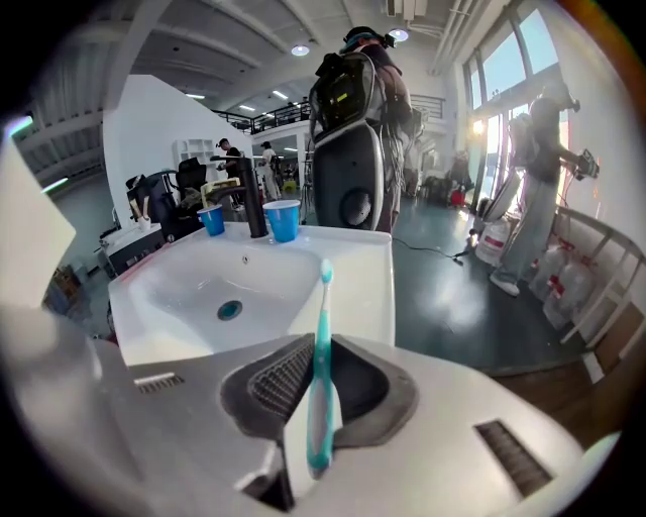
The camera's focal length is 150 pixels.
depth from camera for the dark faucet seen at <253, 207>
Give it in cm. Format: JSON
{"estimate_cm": 31.0}
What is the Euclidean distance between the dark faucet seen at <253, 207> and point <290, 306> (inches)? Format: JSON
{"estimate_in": 9.0}
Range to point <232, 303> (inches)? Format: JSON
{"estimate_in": 12.1}
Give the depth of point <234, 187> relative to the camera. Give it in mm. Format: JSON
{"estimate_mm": 270}
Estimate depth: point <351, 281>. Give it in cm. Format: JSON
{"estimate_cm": 19.1}
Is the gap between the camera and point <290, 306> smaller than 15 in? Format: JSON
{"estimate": true}
